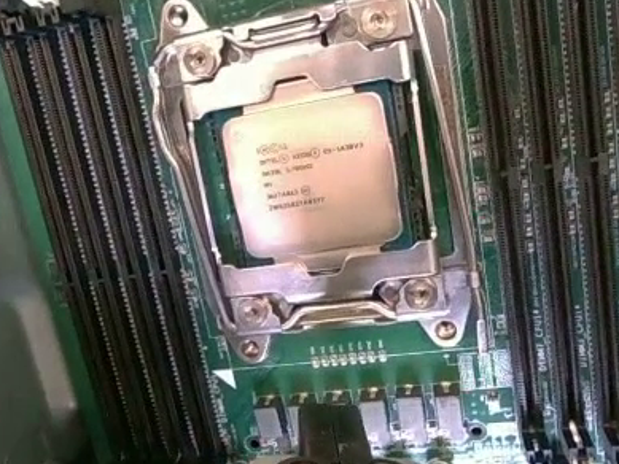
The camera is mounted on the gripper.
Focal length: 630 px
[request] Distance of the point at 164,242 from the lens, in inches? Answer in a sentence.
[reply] In camera coordinates, the point at 164,242 has a depth of 7.0 inches.
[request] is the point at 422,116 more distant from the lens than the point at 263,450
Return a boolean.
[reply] false
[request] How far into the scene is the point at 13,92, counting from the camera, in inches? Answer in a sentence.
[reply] The point at 13,92 has a depth from the camera of 6.9 inches.
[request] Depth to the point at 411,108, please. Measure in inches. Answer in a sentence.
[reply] As far as I can tell, the point at 411,108 is 6.2 inches from the camera.
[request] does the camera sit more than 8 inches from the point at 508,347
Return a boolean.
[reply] false
